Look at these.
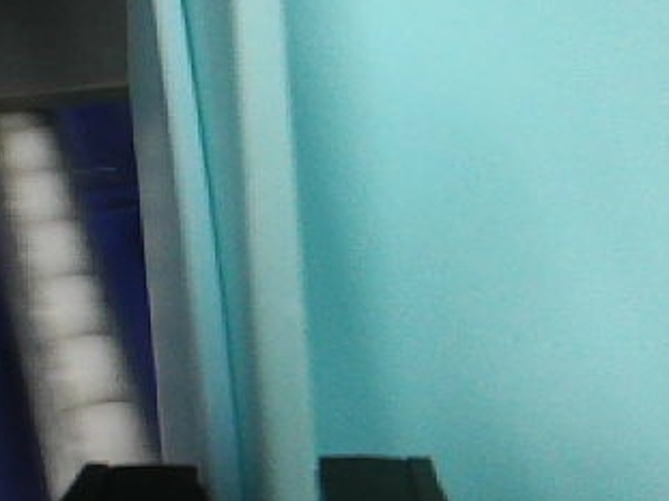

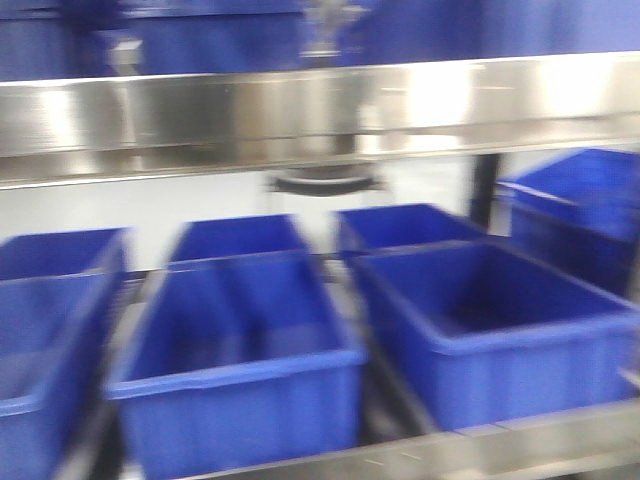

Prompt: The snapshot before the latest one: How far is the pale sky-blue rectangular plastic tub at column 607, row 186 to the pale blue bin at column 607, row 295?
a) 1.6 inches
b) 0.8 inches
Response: b)

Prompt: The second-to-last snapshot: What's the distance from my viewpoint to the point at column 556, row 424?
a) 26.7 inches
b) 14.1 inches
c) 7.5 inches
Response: c)

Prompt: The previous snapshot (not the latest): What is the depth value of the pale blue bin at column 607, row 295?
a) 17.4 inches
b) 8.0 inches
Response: b)

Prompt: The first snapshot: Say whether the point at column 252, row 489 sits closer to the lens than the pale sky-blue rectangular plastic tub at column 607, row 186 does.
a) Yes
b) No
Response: a)

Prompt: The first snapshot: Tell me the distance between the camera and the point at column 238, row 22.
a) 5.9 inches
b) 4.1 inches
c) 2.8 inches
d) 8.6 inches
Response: b)

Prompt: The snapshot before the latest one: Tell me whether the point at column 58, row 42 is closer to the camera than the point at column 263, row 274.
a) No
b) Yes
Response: a)

